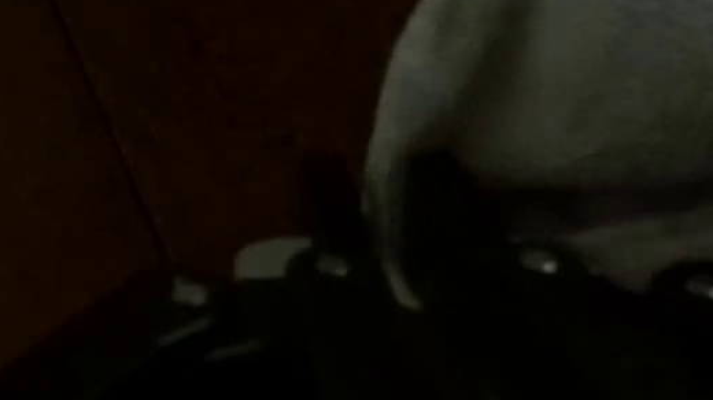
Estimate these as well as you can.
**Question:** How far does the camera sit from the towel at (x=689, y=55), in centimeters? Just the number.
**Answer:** 14.4

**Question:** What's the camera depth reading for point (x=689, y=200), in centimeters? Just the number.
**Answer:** 15.9

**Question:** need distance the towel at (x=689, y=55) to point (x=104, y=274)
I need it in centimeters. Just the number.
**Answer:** 12.3

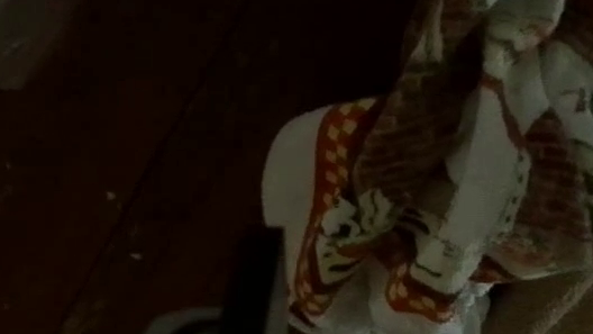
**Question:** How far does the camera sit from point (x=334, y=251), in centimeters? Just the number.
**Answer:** 39.1

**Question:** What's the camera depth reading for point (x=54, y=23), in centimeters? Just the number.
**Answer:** 36.6

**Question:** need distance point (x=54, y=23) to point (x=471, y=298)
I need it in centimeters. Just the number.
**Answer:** 24.0

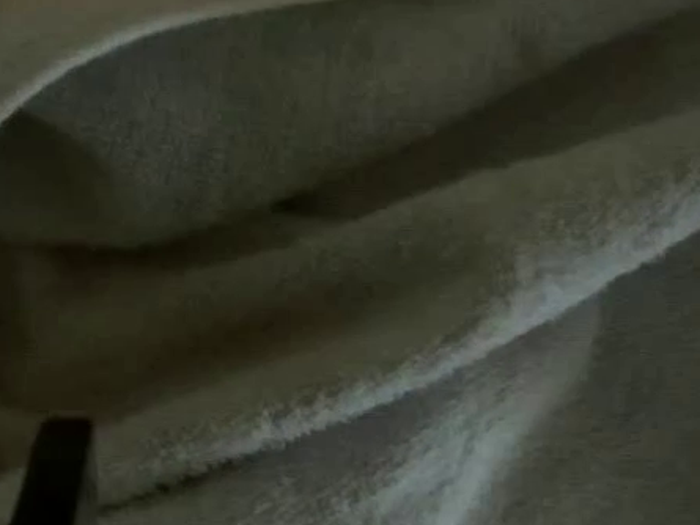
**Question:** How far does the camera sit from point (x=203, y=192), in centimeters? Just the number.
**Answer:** 24.1

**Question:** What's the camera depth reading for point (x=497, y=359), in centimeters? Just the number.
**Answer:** 26.3

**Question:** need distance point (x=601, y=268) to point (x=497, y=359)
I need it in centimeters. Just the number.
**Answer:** 3.3

